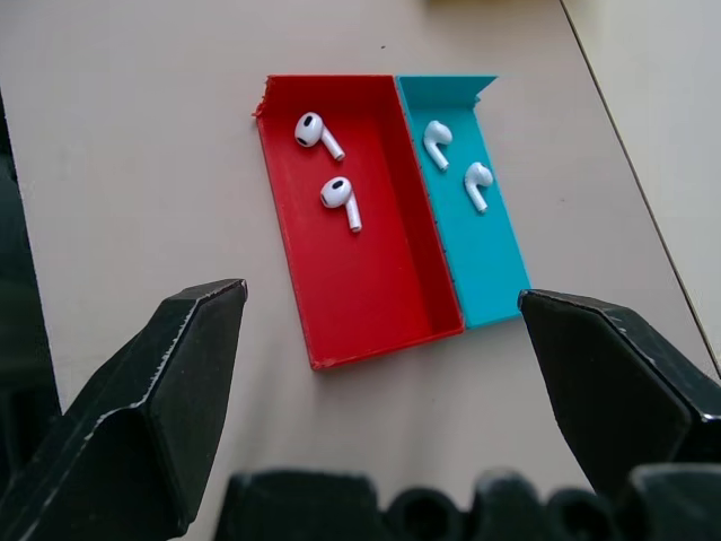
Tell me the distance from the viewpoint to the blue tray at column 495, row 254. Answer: The distance from the camera to the blue tray at column 495, row 254 is 270 millimeters.
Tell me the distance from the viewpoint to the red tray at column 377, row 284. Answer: The distance from the camera to the red tray at column 377, row 284 is 239 millimeters.
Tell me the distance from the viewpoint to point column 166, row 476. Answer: The distance from the camera to point column 166, row 476 is 62 millimeters.
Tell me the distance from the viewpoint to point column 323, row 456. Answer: The distance from the camera to point column 323, row 456 is 208 millimeters.
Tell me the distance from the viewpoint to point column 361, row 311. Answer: The distance from the camera to point column 361, row 311 is 232 millimeters.
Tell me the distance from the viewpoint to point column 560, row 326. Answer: The distance from the camera to point column 560, row 326 is 86 millimeters.
